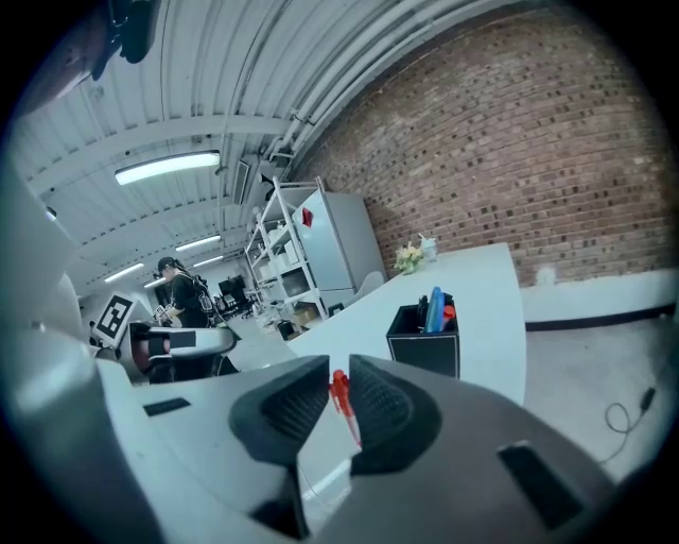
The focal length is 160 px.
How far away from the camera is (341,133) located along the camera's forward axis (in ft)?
4.916

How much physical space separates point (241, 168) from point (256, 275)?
2.665m

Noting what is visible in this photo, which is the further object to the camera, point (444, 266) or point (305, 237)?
point (305, 237)

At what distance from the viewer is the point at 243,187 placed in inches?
91.02

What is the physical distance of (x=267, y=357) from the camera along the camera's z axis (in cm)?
208.0

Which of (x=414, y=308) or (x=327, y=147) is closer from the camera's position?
(x=414, y=308)

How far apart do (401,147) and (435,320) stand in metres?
1.577

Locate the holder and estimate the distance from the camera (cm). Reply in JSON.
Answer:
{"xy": [423, 344], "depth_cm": 17.0}

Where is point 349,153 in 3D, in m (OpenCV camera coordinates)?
(0.109, -1.330, 1.535)

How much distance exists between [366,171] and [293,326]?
2402 millimetres

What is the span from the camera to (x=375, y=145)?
4.262 ft

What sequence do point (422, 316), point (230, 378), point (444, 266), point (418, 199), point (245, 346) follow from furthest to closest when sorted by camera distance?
1. point (245, 346)
2. point (418, 199)
3. point (444, 266)
4. point (422, 316)
5. point (230, 378)

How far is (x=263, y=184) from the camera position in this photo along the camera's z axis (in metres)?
2.374

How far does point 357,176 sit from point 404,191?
0.590m

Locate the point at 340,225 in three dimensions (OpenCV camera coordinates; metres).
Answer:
(0.002, -0.395, 1.298)

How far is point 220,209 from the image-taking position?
2828 millimetres

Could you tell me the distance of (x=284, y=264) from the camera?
2147mm

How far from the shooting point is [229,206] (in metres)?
3.016

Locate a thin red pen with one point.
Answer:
(340,394)
